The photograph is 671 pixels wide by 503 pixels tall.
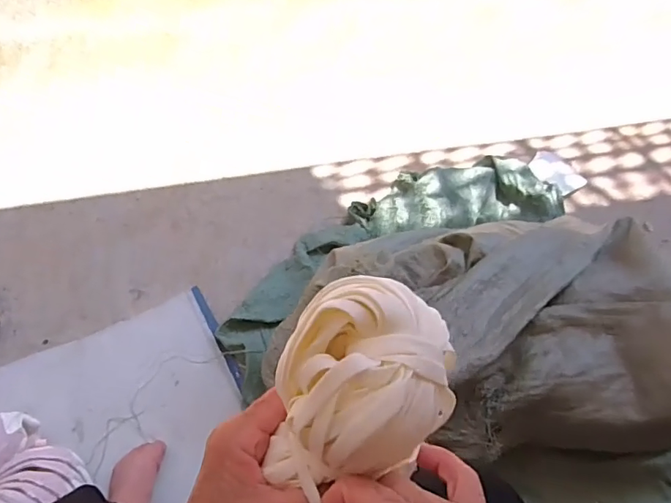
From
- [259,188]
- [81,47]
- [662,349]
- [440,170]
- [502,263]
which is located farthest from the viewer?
[81,47]

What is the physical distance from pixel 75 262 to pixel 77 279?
0.043 metres

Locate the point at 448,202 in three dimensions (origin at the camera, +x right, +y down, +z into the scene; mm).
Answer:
(271, -119, 1237)

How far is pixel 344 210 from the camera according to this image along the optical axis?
119.9cm

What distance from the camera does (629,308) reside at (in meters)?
0.765

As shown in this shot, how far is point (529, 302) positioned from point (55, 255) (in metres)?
0.906

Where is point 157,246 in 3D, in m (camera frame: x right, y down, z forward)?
(-0.384, -0.010, 1.033)

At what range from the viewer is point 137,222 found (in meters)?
1.072

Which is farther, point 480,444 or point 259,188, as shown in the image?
point 259,188

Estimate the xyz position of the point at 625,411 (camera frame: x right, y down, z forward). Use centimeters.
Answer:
(39.7, 22.1, 72.4)

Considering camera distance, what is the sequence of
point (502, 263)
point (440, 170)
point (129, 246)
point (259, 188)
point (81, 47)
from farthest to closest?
point (81, 47), point (440, 170), point (259, 188), point (129, 246), point (502, 263)

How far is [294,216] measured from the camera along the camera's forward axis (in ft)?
3.802

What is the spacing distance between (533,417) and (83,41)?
5.269 feet

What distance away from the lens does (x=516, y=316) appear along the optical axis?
0.795m

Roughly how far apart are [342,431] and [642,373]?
0.700 m

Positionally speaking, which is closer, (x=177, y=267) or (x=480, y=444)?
(x=480, y=444)

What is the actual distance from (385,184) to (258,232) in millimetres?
368

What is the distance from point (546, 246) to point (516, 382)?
269 millimetres

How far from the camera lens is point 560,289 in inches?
32.89

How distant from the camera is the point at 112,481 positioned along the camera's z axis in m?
0.765

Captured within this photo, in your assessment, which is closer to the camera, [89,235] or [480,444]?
[480,444]

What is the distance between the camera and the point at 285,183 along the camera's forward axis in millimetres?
1221

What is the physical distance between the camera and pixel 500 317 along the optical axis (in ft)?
2.603
